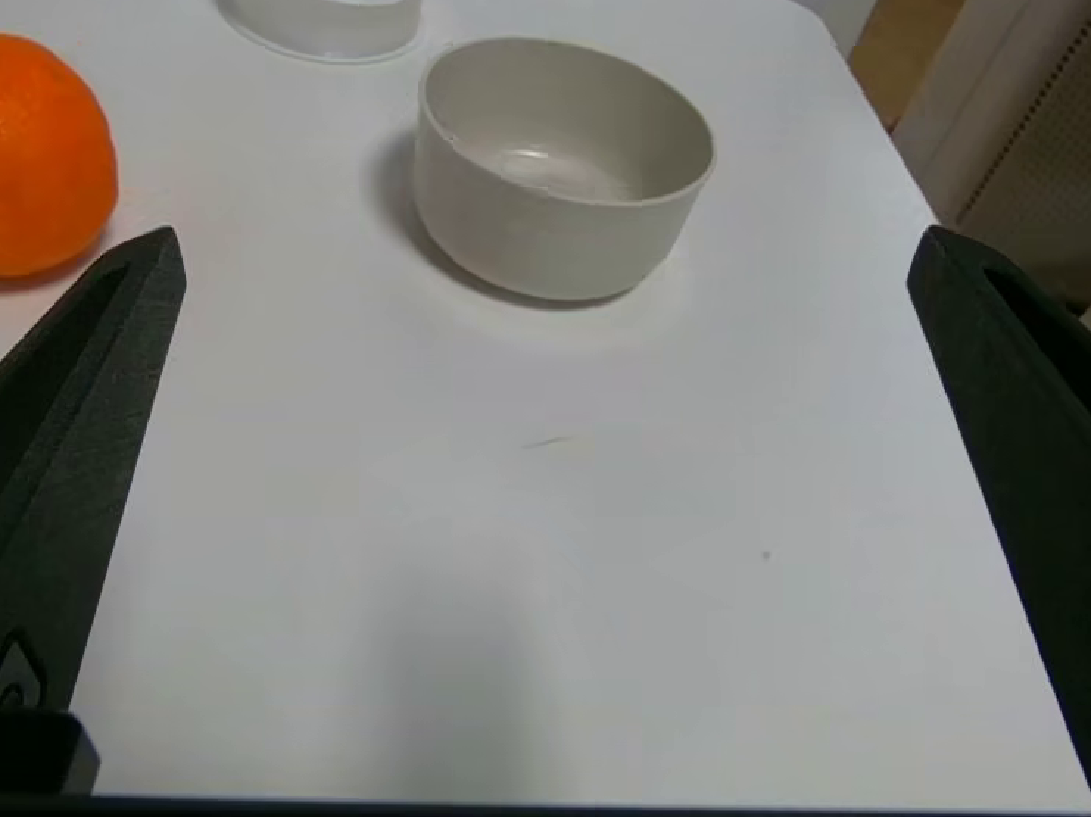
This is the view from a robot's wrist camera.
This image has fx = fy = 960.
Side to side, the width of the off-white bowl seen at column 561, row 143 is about 3.9 in.
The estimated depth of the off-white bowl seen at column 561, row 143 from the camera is 16.7 in.
